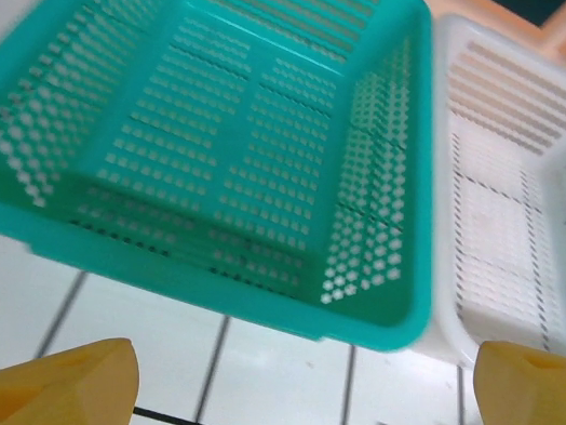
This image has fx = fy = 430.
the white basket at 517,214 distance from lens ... 18.1 in
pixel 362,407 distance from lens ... 12.1 in
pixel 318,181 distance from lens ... 15.2 in
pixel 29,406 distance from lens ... 2.6 in
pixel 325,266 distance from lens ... 13.2 in
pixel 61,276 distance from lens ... 11.0 in
